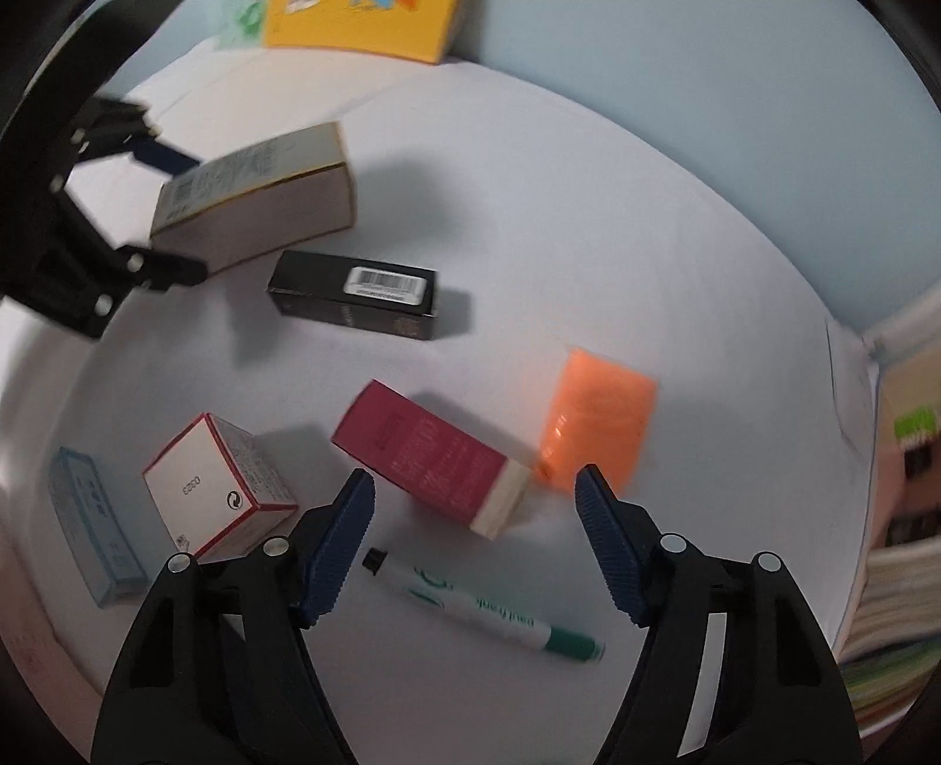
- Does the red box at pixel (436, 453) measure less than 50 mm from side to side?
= Yes.
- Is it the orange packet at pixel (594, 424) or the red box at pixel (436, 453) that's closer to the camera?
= red box
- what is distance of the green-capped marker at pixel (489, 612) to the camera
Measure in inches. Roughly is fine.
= 5
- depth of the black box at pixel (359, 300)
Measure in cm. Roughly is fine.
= 14
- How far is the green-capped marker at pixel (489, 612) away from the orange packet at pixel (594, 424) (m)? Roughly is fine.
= 0.09
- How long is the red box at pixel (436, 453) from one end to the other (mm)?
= 67
